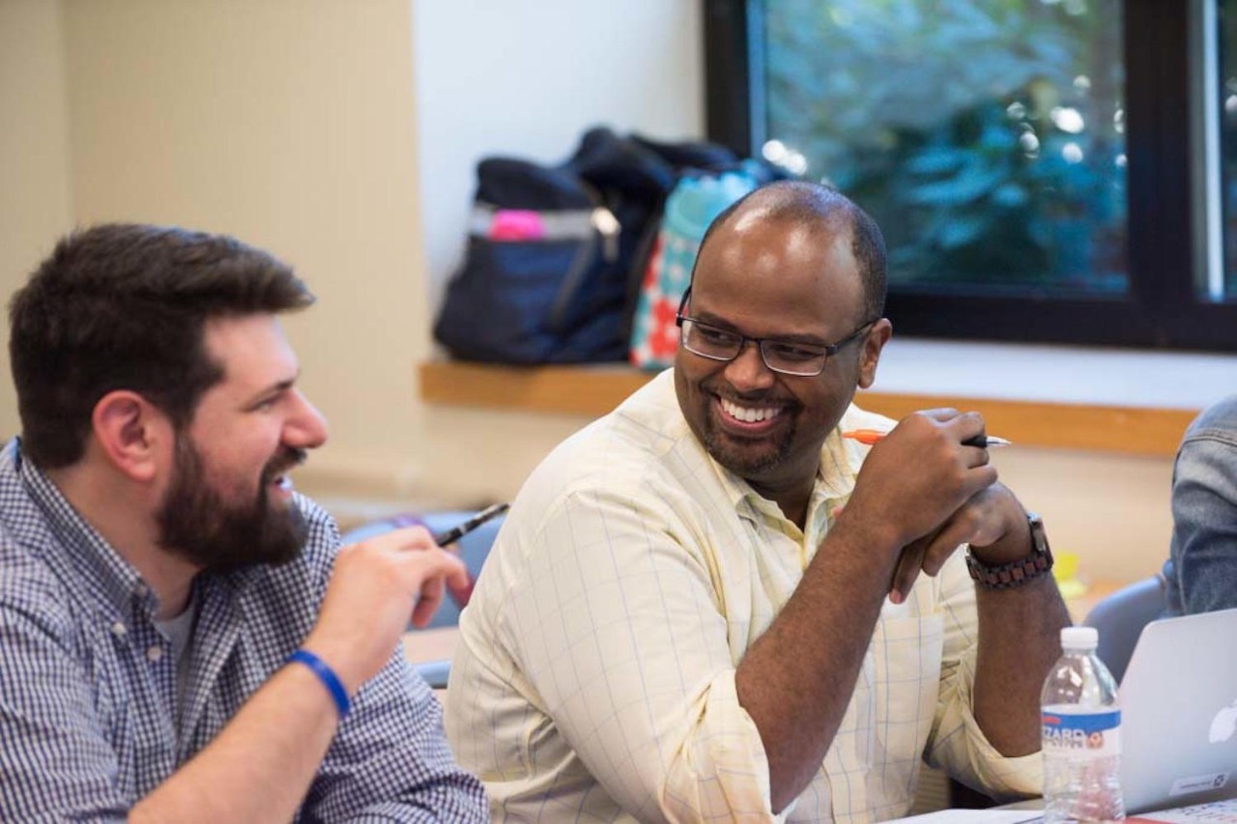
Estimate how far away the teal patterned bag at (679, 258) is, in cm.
457.8
